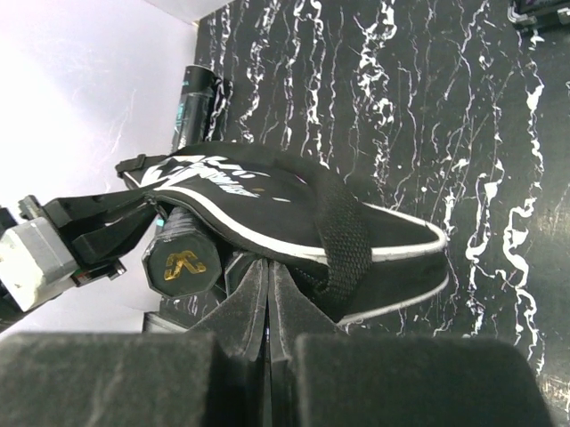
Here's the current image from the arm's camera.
Question: Out of pixel (171, 33) and pixel (509, 187), which is closer in?
Answer: Pixel (509, 187)

Question: Which object lies further away from the lens, pixel (443, 166) or pixel (568, 93)?
Answer: Pixel (443, 166)

Question: Now find how far pixel (568, 93) is from pixel (171, 33).
Answer: 86.2 cm

Question: Tell me the distance from the camera to pixel (444, 106).
Answer: 50.5 cm

Question: How far away does pixel (186, 117) sit from the point where this was shot?
Answer: 82.7 cm

